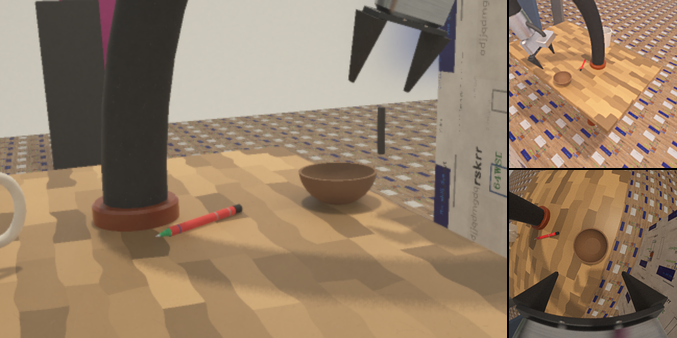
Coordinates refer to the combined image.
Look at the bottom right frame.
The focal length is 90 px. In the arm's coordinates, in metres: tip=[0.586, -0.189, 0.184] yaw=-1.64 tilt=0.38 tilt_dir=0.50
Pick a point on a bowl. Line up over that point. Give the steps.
Bowl: at (590, 245)
Where the gripper would land: (600, 261)
Offset right in the image: about -0.024 m
Offset up in the image: about 0.042 m
Image right, in the arm's axes = (cos(yaw), sin(yaw)) = (cos(-1.64), sin(-1.64)) = (-0.069, -0.998)
Image up, in the arm's axes = (-sin(yaw), cos(yaw)) = (0.998, -0.069)
Move = offset right * image right + offset up * image up = -0.024 * (-0.069, -0.998) + 0.042 * (0.998, -0.069) = (0.044, 0.021) m
New position = tip + move = (0.586, -0.189) + (0.044, 0.021) = (0.630, -0.168) m
Distance to move = sqrt(0.044^2 + 0.021^2) = 0.049 m
Lined up already (within 0.02 m)? 0.049 >= 0.02, so no
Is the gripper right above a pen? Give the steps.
Pen: at (547, 235)
Where the gripper would land: (600, 261)
Offset right in the image: about -0.165 m
Offset up in the image: about 0.075 m
Image right, in the arm's axes = (cos(yaw), sin(yaw)) = (cos(-1.64), sin(-1.64)) = (-0.069, -0.998)
Image up, in the arm's axes = (-sin(yaw), cos(yaw)) = (0.998, -0.069)
Move = offset right * image right + offset up * image up = -0.165 * (-0.069, -0.998) + 0.075 * (0.998, -0.069) = (0.086, 0.159) m
New position = tip + move = (0.586, -0.189) + (0.086, 0.159) = (0.672, -0.030) m
Distance to move = sqrt(0.086^2 + 0.159^2) = 0.181 m
Lined up (within 0.02 m)? 0.181 >= 0.02, so no
